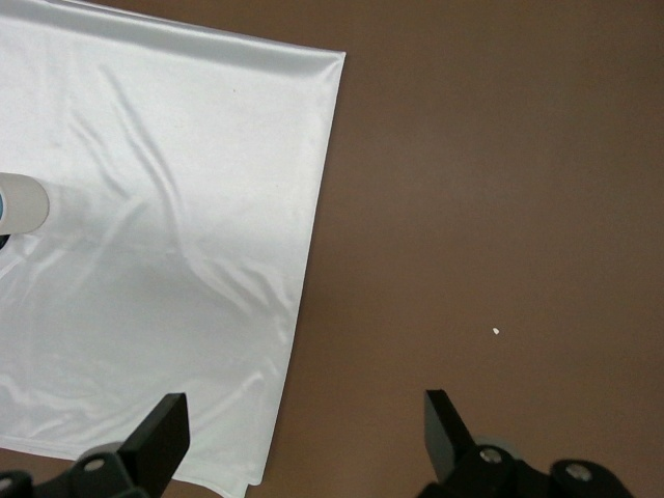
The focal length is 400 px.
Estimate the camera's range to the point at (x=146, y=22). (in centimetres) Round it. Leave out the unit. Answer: 56
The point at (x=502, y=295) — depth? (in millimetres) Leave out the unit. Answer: 597
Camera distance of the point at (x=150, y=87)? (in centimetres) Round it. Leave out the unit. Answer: 58
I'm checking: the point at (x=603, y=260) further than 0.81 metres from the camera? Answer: no
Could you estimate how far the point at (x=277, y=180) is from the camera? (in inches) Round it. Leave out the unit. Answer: 23
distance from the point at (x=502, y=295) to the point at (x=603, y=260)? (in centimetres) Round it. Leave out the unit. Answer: 15
